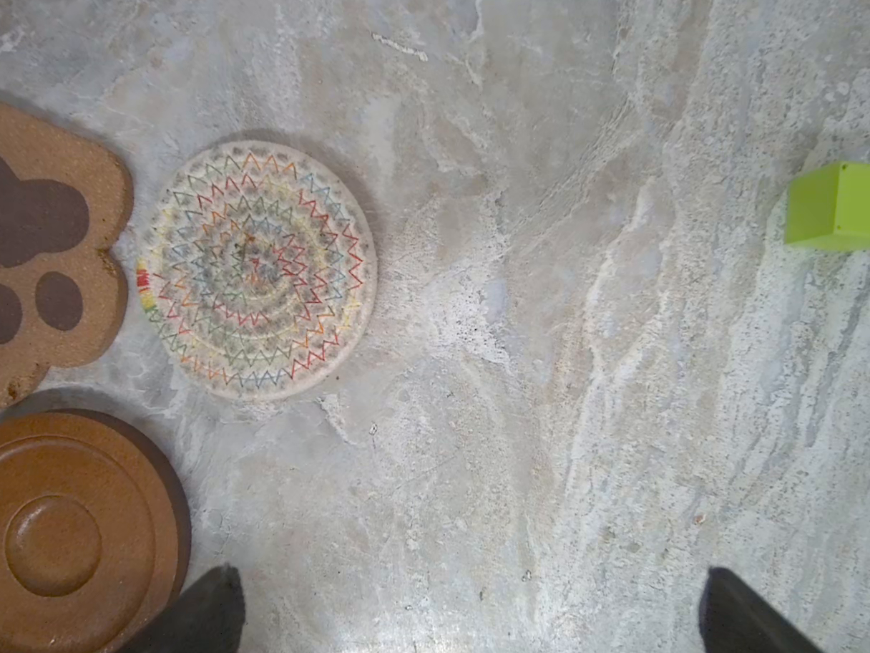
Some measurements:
Input: If the robot grabbed the green block at pixel 848,200 when it meant to grab the wooden disc at pixel 51,531, did it err to the right or left?
[A] left
[B] right
Output: [B]
Input: Name the side of the wooden disc at pixel 51,531 where the green block at pixel 848,200 isn't, right or left.
[A] left
[B] right
Output: [A]
